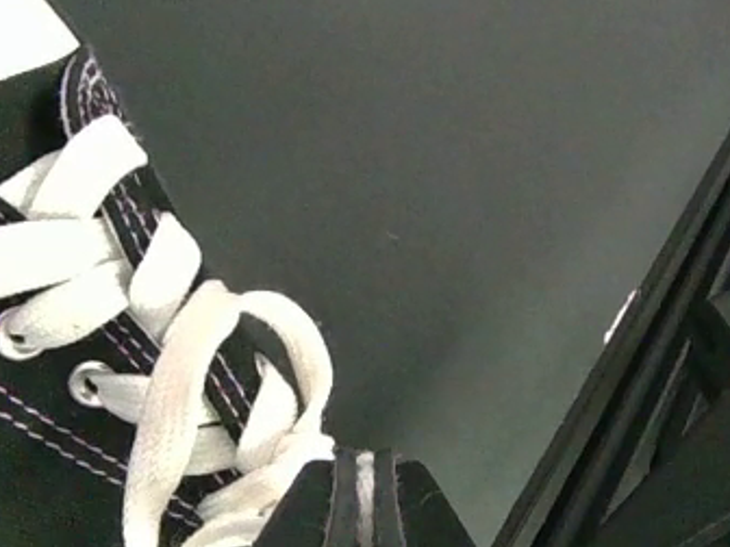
how far away is the point at [9, 411] from the point at [307, 64]
Report lengths in cm. Leave out the unit.
15.2

Which is at a greater distance from the camera, the point at [307, 64] or the point at [9, 411]?
point at [307, 64]

How far into the scene is the point at [520, 135], counting from the camera (cm)? Leave out the unit.
34.6

